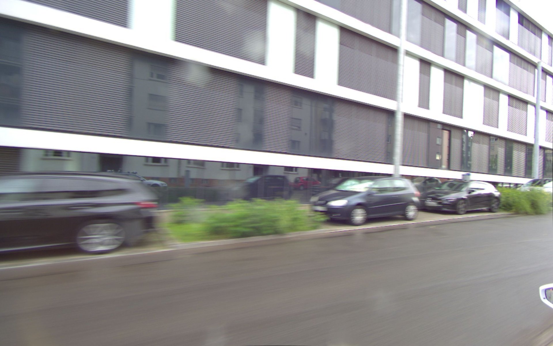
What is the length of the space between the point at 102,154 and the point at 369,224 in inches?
359

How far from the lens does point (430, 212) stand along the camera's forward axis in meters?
11.7

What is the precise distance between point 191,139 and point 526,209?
608 inches

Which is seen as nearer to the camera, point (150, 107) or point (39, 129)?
point (39, 129)

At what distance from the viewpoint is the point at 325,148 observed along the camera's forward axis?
14444 millimetres

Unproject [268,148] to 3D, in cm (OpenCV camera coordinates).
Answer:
(-45, -112, 1270)

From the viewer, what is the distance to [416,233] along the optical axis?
752 cm

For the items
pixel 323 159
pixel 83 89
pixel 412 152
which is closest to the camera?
pixel 83 89

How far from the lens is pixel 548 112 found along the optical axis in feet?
96.0

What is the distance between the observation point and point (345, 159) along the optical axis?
578 inches

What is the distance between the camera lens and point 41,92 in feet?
28.8

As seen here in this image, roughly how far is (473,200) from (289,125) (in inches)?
349

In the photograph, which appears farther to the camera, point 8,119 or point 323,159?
point 323,159

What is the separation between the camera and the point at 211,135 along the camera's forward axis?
1141cm

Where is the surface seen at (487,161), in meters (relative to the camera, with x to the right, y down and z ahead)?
(16.94, -1.09, 23.00)

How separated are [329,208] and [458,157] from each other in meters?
16.7

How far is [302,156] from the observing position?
43.8 feet

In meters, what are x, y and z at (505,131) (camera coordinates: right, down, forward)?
(18.96, -3.52, 23.75)

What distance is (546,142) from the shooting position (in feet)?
92.9

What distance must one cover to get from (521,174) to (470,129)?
381 inches

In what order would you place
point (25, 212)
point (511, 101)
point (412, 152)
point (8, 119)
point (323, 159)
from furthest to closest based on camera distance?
point (511, 101) → point (412, 152) → point (323, 159) → point (8, 119) → point (25, 212)

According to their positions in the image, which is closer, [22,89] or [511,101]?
[22,89]

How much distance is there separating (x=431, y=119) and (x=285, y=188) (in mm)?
12082
